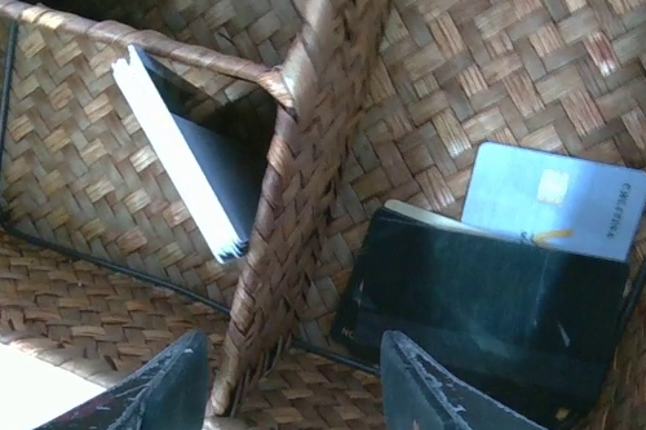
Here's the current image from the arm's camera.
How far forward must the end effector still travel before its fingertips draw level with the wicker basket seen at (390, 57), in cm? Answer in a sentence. Ignoring sideways offset, the wicker basket seen at (390, 57) is ahead of the fingertips along the approach axis by 10.0cm.
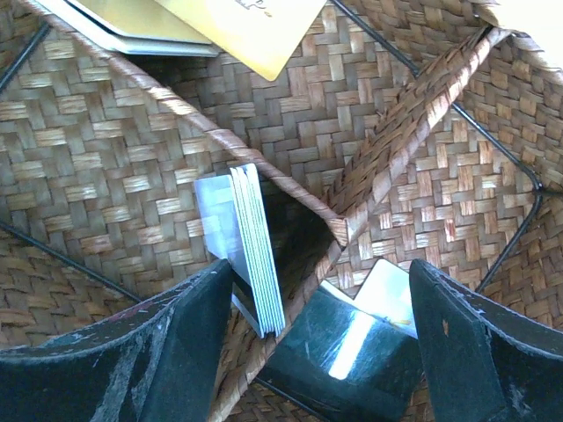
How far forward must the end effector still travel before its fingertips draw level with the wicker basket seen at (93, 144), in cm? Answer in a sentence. Ignoring sideways offset, the wicker basket seen at (93, 144) is ahead of the fingertips along the approach axis by 6.1cm.
